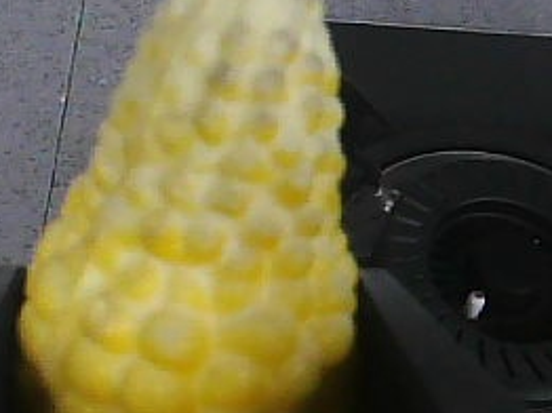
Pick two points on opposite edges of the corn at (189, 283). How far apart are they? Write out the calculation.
Actual span: about 3.3 cm
Edge pixels: (30, 278), (353, 289)
Apparent span = sqrt((353 - 30)^2 + (289 - 278)^2) = 323 px
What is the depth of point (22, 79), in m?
0.557
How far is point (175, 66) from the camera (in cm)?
9.8
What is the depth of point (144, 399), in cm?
9.4
